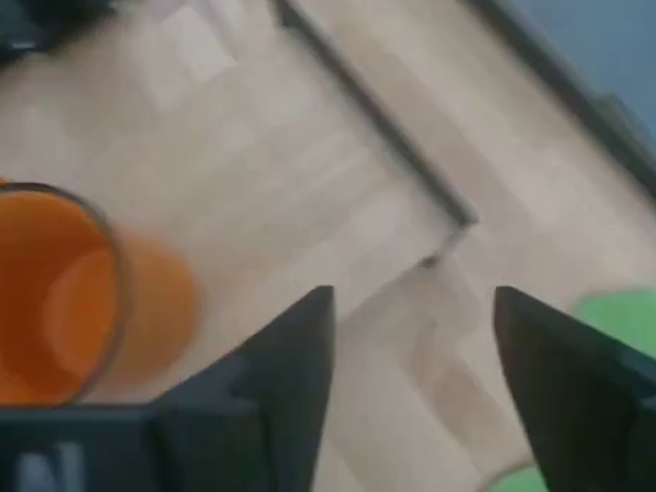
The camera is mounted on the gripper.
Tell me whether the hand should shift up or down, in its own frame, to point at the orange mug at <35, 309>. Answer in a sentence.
Shift down.
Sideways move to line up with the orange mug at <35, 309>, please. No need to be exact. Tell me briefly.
Around 21 cm left.
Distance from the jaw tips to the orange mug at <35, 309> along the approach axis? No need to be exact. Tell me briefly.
Still 14 cm.
